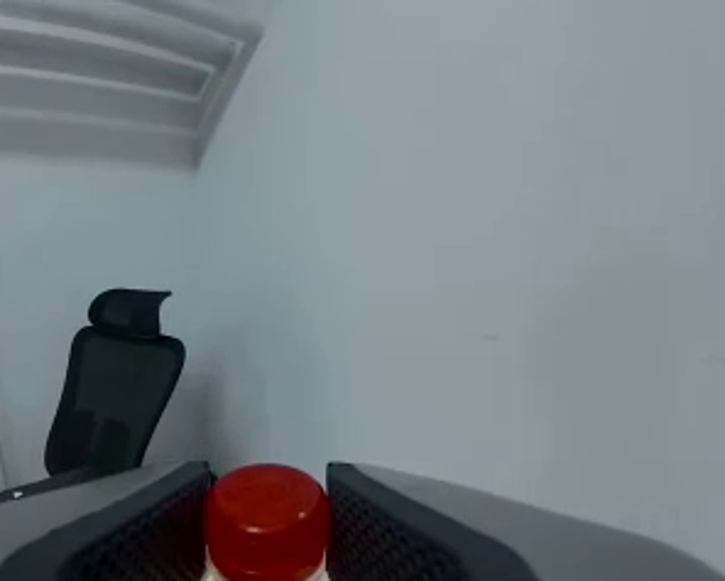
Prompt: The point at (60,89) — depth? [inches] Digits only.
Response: 40.3

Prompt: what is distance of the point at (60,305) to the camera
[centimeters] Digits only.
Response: 111.5

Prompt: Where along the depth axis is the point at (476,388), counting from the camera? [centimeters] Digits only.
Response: 83.1

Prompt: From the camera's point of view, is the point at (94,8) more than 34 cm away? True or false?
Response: true

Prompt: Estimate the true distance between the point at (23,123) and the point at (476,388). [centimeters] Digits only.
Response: 170.8

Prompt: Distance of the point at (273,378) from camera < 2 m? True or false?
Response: true

